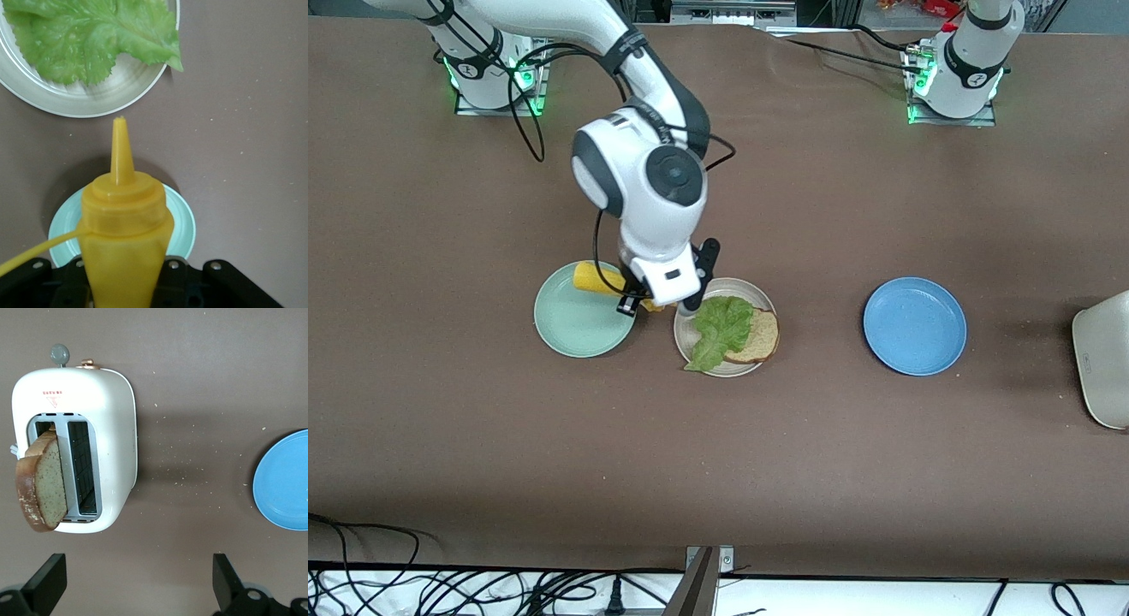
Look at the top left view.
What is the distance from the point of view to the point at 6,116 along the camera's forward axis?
0.28 m

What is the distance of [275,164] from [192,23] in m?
0.23

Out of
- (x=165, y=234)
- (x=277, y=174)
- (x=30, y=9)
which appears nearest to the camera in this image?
(x=165, y=234)

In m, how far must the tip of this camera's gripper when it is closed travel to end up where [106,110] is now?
0.16

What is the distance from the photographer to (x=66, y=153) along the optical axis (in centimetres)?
30.3

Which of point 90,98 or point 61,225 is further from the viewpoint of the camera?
point 61,225

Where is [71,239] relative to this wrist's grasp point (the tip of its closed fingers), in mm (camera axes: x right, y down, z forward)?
(-99, 56, 171)

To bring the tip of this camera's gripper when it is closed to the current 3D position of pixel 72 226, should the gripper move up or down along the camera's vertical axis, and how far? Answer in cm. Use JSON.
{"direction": "down", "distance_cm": 3.7}

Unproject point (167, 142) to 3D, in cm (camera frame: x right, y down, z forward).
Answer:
(1.7, -1.4, 32.2)

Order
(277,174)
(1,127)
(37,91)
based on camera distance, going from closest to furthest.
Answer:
(37,91) < (1,127) < (277,174)

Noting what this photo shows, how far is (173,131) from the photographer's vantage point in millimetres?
317

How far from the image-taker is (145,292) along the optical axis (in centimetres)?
10.1

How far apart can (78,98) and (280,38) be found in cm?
24.7

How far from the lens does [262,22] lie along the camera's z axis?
28.7 cm

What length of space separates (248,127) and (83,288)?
0.30 meters

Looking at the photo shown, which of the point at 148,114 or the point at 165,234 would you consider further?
the point at 148,114

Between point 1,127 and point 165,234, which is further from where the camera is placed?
point 1,127

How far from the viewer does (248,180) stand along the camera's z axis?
0.37 meters

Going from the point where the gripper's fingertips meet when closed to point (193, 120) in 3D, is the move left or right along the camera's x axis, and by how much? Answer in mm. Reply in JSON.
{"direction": "right", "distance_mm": 63}

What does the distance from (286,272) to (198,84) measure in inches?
15.45

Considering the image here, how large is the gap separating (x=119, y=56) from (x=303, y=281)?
0.52 m

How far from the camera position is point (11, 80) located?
24.6cm

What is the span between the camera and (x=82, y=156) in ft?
1.01

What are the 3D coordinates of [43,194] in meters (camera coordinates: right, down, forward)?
(-0.143, 0.053, 0.317)

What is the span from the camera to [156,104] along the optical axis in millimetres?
301

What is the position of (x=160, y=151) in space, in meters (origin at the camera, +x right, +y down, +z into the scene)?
(0.009, -0.004, 0.324)

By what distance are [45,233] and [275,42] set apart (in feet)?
1.26
